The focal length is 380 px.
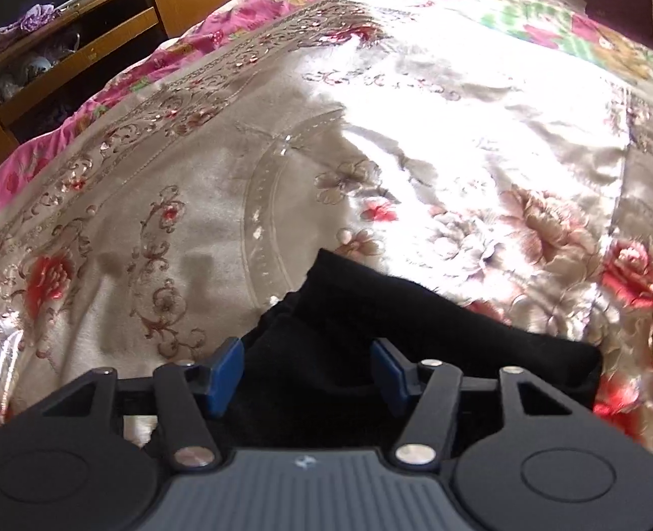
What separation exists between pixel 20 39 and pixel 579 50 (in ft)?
5.020

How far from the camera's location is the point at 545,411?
2.83 inches

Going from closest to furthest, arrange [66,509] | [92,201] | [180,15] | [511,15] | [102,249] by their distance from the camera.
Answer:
[66,509] < [102,249] < [92,201] < [511,15] < [180,15]

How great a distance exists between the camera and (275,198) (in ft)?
1.171

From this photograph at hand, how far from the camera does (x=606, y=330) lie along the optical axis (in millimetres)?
253

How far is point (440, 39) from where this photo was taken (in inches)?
21.57

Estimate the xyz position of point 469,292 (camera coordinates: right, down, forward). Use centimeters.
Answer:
(11.4, 2.2, 28.4)

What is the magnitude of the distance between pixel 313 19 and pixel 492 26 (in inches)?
14.81

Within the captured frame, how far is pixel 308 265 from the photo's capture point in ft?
1.019

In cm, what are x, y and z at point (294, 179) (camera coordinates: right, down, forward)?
(-3.1, -8.6, 36.7)

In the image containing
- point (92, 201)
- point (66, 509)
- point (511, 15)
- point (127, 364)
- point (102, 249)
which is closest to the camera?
point (66, 509)

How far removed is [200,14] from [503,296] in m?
1.391

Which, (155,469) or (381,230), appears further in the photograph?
(381,230)

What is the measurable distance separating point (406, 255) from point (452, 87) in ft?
0.977

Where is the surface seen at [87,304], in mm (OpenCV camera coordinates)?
(-237, 40, 318)

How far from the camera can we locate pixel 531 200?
0.340 metres

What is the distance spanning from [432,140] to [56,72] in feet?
3.526

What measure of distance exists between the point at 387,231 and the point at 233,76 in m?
0.411

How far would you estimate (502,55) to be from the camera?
520mm

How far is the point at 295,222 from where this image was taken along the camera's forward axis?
0.338 metres

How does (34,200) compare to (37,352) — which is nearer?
(37,352)

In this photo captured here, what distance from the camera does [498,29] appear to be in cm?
60.5

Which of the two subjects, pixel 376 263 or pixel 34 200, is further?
pixel 34 200
